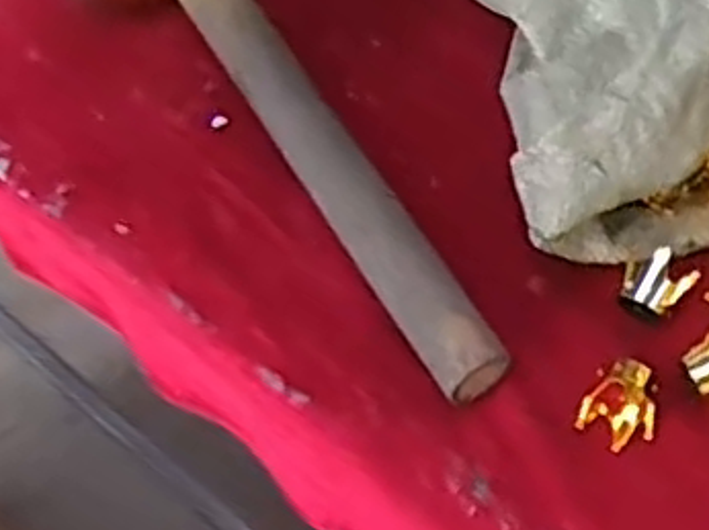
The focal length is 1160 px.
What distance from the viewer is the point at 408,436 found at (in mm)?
433

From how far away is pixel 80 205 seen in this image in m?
0.53

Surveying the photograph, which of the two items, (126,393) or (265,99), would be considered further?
(126,393)

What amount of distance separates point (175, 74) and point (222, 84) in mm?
21

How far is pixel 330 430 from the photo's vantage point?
453 millimetres

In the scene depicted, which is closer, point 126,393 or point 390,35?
point 390,35

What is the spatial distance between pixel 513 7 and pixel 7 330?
3.151 ft

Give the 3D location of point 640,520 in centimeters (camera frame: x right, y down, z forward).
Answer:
(10.2, 9.2, 40.4)

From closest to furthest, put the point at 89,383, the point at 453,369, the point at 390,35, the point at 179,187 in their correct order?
the point at 453,369, the point at 179,187, the point at 390,35, the point at 89,383

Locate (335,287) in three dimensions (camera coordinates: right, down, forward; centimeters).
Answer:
(-0.7, 0.9, 45.5)

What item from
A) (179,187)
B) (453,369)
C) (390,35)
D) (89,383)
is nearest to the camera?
(453,369)

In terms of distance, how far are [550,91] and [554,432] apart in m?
0.14

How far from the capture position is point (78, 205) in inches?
21.03

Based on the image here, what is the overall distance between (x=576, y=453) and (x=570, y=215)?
0.09 metres

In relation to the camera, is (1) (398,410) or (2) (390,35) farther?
(2) (390,35)

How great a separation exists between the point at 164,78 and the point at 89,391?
33.88 inches

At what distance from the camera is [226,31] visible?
0.54 m

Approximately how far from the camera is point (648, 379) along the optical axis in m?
0.43

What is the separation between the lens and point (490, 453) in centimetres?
42.5

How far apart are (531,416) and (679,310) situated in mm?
73

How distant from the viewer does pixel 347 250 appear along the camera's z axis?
464 millimetres

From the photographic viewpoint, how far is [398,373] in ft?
1.44

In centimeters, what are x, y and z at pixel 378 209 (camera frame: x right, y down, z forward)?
(1.0, -2.2, 46.5)
